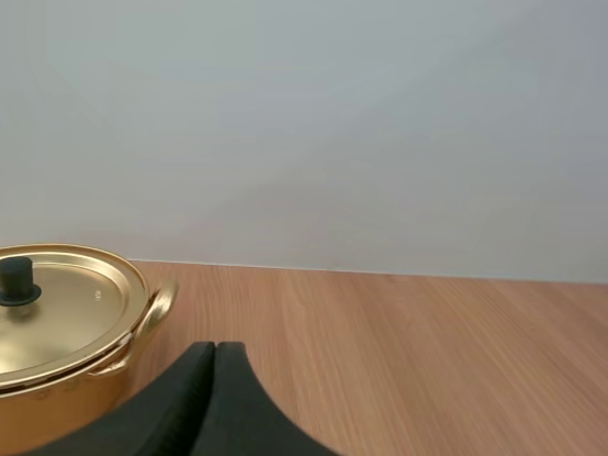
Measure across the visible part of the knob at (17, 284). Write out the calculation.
Real size ≈ 3.1 cm
Edge pixels: (16, 257), (18, 306)
Size in the image = √((18 − 16)² + (306 − 257)²) = 49 px
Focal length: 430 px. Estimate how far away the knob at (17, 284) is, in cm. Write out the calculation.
Depth = focal length × real size / size in the image = 430 × 3.1 / 49 = 27.2 cm
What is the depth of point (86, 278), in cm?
31.4
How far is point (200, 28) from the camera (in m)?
0.393
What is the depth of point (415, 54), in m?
0.416
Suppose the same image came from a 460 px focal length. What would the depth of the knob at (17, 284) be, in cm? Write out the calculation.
Depth = focal length × real size / size in the image = 460 × 3.1 / 49 = 29.1 cm
